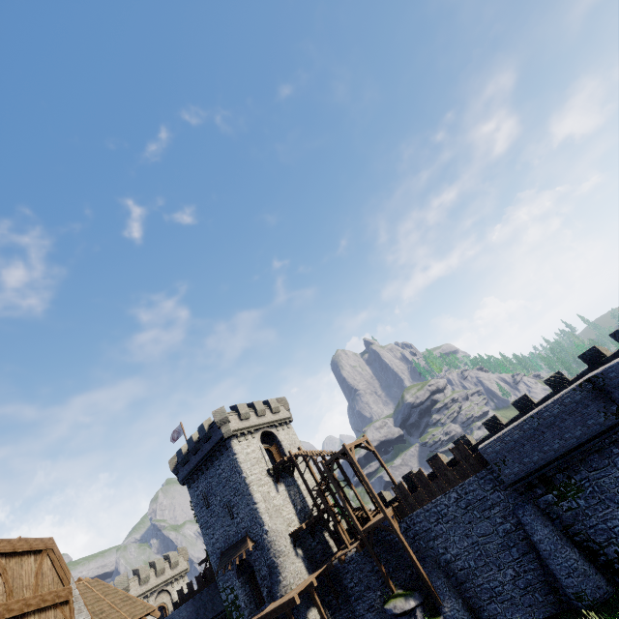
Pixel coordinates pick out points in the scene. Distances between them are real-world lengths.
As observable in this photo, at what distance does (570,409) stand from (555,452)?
2.81m

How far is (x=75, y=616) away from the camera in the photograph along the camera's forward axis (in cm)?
1050

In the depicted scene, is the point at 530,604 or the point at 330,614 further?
the point at 330,614

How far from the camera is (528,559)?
64.9 ft

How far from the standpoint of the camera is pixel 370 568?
24.7 metres

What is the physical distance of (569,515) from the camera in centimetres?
1891

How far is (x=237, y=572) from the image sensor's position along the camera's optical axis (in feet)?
97.2

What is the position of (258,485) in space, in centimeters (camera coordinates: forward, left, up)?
(3061, 502, -1736)

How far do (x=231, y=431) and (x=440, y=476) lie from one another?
20166 mm

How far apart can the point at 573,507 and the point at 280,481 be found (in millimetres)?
24314

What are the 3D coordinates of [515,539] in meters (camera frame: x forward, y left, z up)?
(20.31, -13.49, -15.08)

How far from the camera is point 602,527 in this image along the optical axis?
18016 mm

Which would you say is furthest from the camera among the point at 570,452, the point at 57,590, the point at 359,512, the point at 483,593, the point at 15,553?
the point at 359,512

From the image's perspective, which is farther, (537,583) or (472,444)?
(472,444)

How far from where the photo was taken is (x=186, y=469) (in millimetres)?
35406

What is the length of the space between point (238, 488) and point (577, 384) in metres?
29.5

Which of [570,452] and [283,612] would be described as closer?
[570,452]

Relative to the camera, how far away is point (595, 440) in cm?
1834

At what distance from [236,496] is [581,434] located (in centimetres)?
2886

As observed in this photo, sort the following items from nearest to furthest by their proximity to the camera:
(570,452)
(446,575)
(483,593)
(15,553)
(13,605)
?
(13,605) < (15,553) < (570,452) < (483,593) < (446,575)

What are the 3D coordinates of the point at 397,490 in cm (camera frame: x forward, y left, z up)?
(2511, -710, -1471)

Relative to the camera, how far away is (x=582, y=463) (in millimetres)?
18719

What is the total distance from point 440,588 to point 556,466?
38.7ft
